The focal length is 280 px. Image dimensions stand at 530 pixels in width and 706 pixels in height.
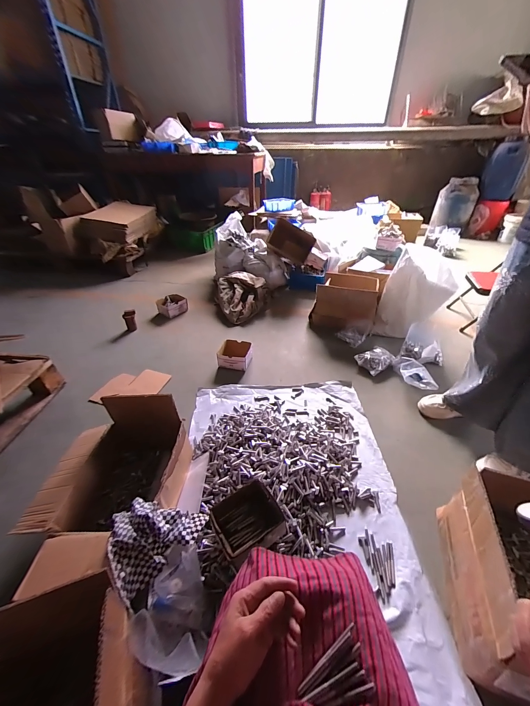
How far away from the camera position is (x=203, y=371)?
1604 mm

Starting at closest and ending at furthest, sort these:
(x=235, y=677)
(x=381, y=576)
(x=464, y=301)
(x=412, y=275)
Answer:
1. (x=235, y=677)
2. (x=381, y=576)
3. (x=412, y=275)
4. (x=464, y=301)

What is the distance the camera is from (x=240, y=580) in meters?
0.447

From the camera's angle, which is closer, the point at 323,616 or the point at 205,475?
the point at 323,616

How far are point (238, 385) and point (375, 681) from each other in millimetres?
1066

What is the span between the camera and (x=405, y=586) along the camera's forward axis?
70.2 cm

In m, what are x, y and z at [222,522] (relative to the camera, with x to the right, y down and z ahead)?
(-0.110, 0.440, 0.722)

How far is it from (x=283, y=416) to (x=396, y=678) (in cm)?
84.2

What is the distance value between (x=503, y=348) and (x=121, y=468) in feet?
4.129

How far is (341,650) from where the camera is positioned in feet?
1.195

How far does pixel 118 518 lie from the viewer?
660mm

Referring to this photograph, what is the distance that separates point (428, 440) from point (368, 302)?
33.57 inches

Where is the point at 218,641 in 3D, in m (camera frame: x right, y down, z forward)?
(-0.056, 0.352, 0.339)

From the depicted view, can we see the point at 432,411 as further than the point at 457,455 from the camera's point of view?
Yes

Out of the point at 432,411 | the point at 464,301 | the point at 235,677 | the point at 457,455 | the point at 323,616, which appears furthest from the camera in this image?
the point at 464,301

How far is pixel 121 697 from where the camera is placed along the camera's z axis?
1.457ft

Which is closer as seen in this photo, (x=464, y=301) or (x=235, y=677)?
(x=235, y=677)

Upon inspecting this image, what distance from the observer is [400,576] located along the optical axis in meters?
0.720

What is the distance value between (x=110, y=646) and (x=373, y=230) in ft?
9.283

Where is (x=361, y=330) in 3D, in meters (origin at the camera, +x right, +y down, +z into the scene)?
(0.600, -0.140, 1.726)

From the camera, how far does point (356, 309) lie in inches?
65.74

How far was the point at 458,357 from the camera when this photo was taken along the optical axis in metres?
1.601

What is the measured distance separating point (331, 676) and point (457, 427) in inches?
39.70
